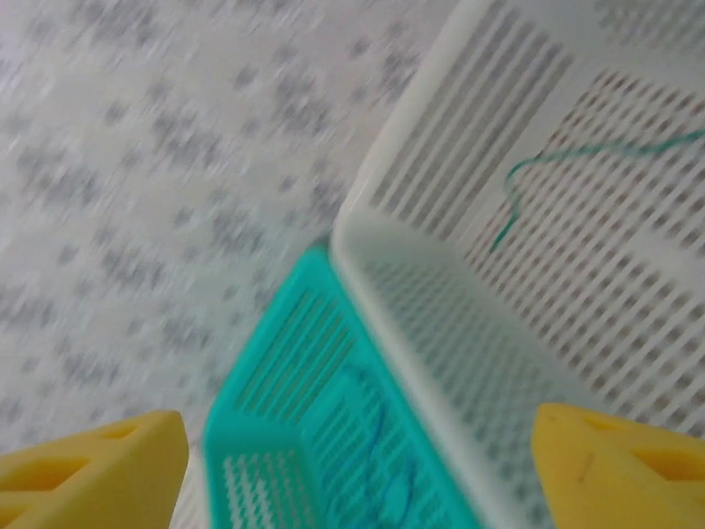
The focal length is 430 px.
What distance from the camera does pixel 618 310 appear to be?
258mm

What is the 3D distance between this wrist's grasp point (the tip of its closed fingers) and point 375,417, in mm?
328

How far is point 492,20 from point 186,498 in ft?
1.900

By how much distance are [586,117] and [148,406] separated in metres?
0.470

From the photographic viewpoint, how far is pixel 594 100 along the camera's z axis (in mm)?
304

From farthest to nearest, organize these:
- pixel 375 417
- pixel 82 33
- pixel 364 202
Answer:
pixel 375 417, pixel 364 202, pixel 82 33

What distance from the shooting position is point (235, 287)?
39.1 centimetres

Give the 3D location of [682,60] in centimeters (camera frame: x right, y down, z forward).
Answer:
(19.8, -12.3, 25.7)

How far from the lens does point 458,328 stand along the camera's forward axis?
0.947 ft

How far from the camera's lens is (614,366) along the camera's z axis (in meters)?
0.252

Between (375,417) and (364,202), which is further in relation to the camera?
(375,417)

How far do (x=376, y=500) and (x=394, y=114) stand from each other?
32.5 centimetres

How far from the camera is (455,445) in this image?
0.692 feet

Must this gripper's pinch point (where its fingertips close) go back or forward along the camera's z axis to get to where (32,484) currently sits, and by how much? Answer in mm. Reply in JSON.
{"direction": "back", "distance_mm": 23}

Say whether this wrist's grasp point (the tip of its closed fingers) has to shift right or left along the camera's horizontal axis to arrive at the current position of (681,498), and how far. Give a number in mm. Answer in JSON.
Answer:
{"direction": "right", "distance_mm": 42}

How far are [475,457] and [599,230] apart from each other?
0.170 m

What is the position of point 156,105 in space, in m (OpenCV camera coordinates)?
(-0.131, -0.107, 0.285)

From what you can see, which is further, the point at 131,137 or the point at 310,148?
the point at 310,148

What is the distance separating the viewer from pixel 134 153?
297 millimetres

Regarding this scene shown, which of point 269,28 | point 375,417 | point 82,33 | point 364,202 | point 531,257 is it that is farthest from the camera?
point 375,417

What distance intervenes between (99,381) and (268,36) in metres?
0.335

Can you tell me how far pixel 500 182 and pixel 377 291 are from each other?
142 millimetres

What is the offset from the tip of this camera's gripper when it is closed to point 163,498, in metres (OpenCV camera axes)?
(-0.039, 0.011, -0.008)

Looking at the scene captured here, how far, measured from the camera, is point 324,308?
40.6 cm

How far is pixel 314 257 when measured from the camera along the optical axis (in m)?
0.360

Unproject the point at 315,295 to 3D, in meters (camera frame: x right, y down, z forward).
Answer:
(-0.035, 0.028, 0.396)

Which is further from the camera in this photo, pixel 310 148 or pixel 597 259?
pixel 310 148
